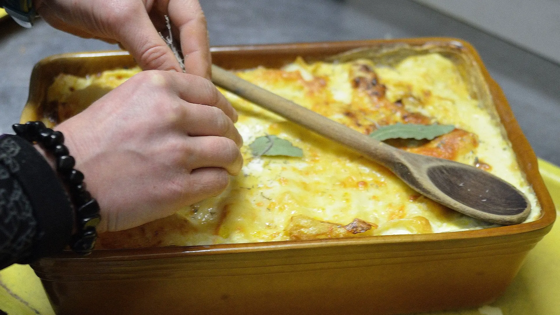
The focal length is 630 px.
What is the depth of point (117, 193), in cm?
34.0
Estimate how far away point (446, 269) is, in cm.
39.8
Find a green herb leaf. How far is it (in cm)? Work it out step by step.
Position in the image: (411, 131)
Edges: (369, 134), (453, 128)
Span in the image = √((453 − 369)² + (134 − 128)²) = 84 px
Physical span ≈ 6.2 cm
Depth = focal length × physical span ÷ span in the image = 630 × 6.2 ÷ 84 = 46.5 cm
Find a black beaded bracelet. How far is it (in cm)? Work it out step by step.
Position in the image: (71, 183)
Edges: (37, 121), (94, 245)
Span in the image = √((94 − 37)² + (245 − 121)²) = 136 px
Physical span ≈ 7.0 cm
Depth = focal length × physical span ÷ span in the image = 630 × 7.0 ÷ 136 = 32.4 cm
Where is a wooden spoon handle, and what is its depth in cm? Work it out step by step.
Position in the image: (304, 116)
Edges: (211, 73), (393, 158)
Span in the image = √((393 − 211)² + (158 − 73)²) = 201 px
Physical span ≈ 14.3 cm
Depth = focal length × physical span ÷ span in the image = 630 × 14.3 ÷ 201 = 44.8 cm
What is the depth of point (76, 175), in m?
0.32
